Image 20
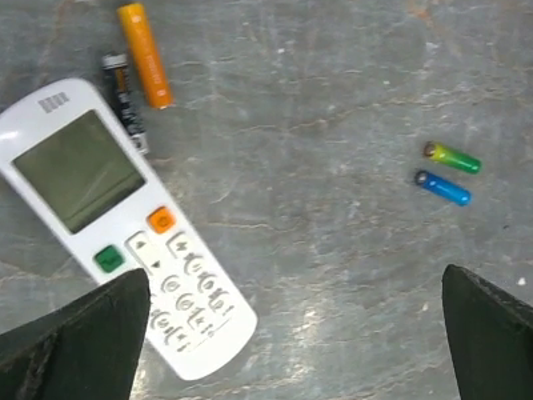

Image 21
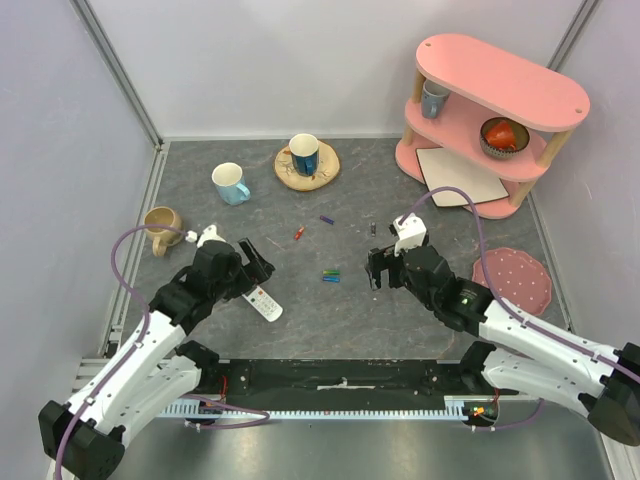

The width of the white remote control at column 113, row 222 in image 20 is 4.5 cm.
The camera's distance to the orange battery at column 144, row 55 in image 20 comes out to 21.8 cm.
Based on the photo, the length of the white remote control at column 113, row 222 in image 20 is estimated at 14.4 cm.
